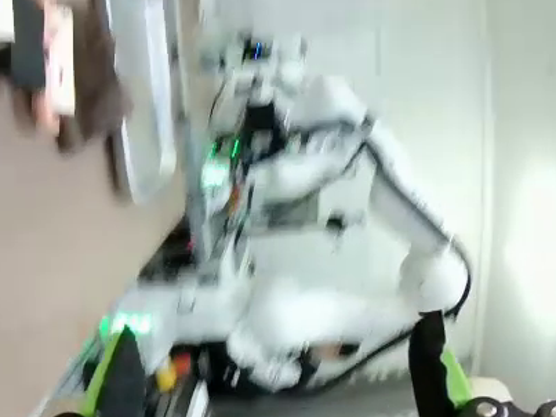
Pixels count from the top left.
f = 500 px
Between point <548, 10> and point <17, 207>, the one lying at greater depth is point <548, 10>.
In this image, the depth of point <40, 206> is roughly 0.48 m.
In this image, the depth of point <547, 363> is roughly 2.71 m.
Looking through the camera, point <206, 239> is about 2.21 m away.
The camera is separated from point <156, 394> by 1.09 m.
